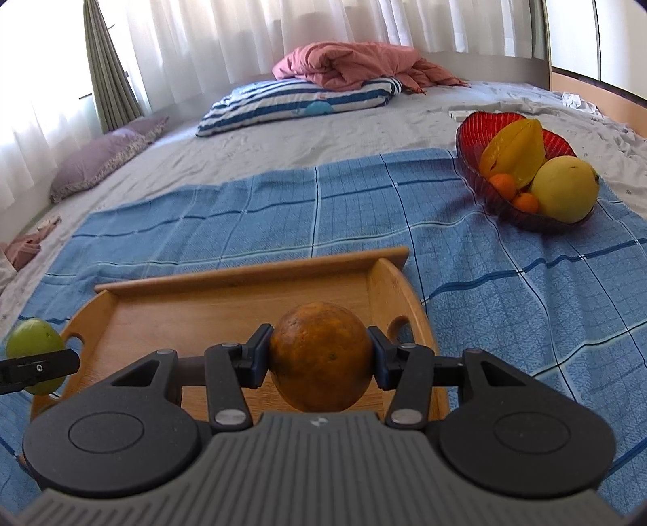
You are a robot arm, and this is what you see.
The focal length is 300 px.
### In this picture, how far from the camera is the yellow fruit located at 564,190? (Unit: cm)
I'd estimate 24.5 cm.

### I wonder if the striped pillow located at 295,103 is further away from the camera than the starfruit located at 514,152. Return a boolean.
True

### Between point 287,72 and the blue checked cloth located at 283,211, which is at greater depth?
It would be point 287,72.

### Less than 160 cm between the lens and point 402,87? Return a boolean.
True

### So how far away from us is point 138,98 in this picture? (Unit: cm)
I'd estimate 127.3 cm.

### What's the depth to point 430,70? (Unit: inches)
I'd say 41.8 in.

